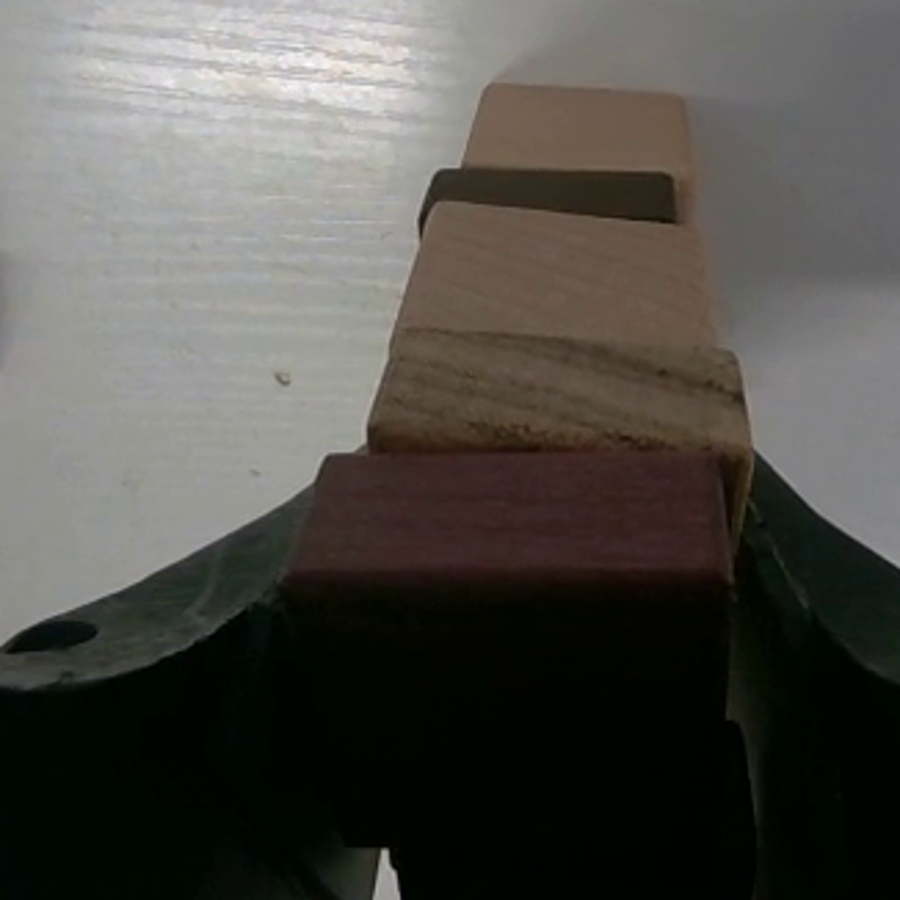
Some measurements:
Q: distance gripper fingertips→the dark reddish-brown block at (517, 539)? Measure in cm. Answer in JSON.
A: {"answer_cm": 7.0}
